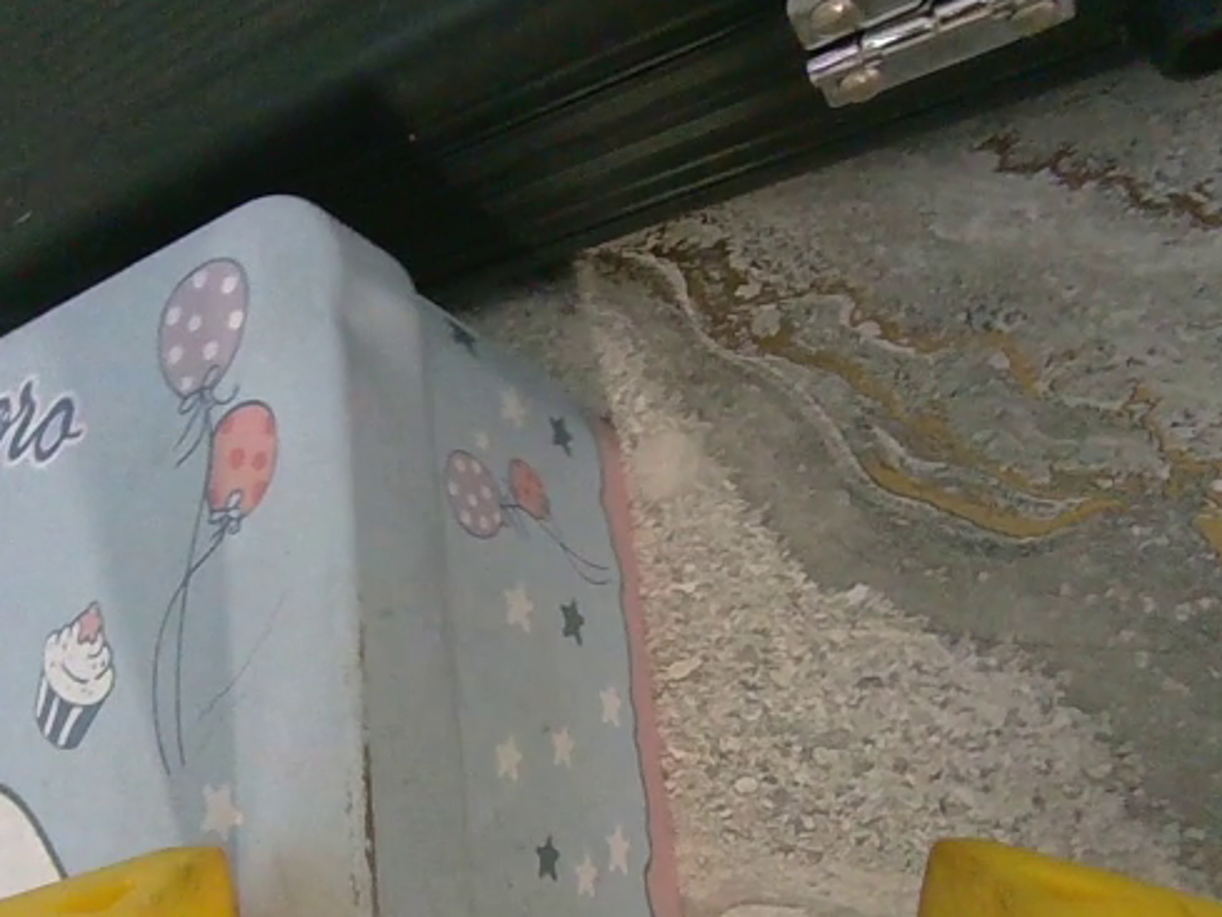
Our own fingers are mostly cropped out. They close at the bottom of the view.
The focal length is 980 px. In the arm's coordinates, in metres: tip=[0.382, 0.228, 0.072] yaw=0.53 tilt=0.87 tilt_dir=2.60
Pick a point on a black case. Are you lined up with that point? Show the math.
Black case: pixel (51, 101)
Spot straight below the gripper: (781, 868)
Error right in the image ≈ -0.093 m
Error up in the image ≈ 0.125 m
Image right, in the arm's axes = (cos(yaw), sin(yaw)) = (cos(0.53), sin(0.53)) = (0.863, 0.506)
Image up, in the arm's axes = (-sin(yaw), cos(yaw)) = (-0.506, 0.863)
Move = error right × image right + error up × image up = -0.093 × (0.863, 0.506) + 0.125 × (-0.506, 0.863) = (-0.144, 0.061) m
New position = tip + move = (0.382, 0.228) + (-0.144, 0.061) = (0.238, 0.289) m
Distance to move = √((-0.144)² + 0.061²) = 0.156 m
Lined up (within 0.02 m)? 0.156 ≥ 0.02, so no
